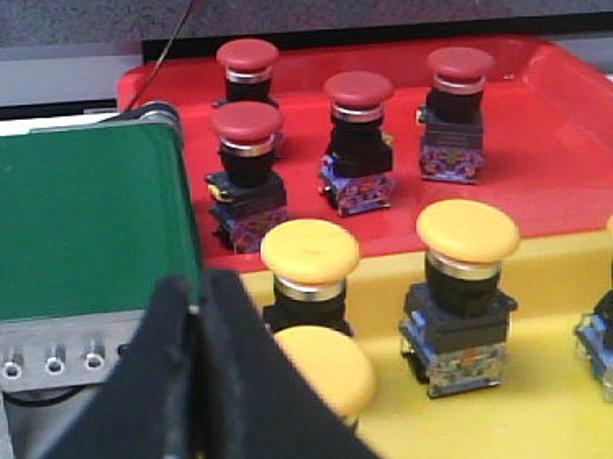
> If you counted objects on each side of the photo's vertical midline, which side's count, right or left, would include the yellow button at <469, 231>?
right
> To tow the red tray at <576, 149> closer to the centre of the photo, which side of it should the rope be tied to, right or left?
left
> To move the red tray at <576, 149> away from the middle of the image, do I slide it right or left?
right
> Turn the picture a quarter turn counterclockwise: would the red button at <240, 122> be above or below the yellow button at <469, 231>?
below
